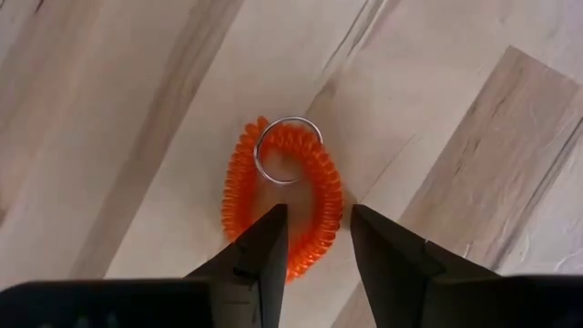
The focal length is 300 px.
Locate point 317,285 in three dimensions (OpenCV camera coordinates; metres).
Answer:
(0.009, 0.046, 0.113)

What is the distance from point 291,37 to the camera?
0.341ft

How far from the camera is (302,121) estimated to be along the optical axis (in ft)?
0.342

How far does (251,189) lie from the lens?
107 millimetres

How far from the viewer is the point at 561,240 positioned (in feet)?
0.353

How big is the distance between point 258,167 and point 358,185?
3.7 cm

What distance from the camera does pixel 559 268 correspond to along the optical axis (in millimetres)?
108

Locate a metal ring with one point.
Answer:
(287,149)

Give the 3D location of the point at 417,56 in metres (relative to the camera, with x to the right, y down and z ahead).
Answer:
(0.043, -0.038, 0.103)

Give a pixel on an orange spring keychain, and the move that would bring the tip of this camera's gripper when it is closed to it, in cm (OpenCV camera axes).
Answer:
(283, 197), offset (-1.5, -0.7, -0.3)

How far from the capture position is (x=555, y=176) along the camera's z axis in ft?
0.345

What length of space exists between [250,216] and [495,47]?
0.104 m

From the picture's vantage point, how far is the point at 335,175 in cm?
10.3

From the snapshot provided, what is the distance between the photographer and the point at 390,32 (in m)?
0.103

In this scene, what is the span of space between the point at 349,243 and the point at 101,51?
0.378 feet

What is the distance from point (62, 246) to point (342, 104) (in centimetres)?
12.1
